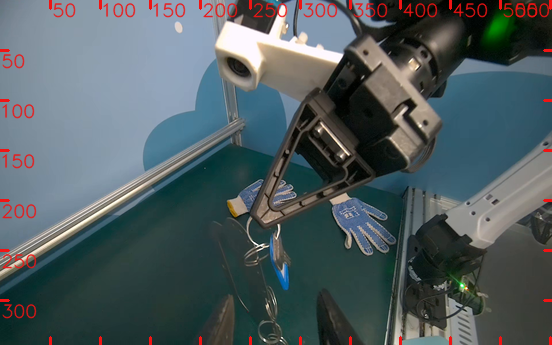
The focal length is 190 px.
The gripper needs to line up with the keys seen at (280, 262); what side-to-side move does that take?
Right: 0.7 cm.
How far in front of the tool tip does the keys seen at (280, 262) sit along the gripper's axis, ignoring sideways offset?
3.6 cm.
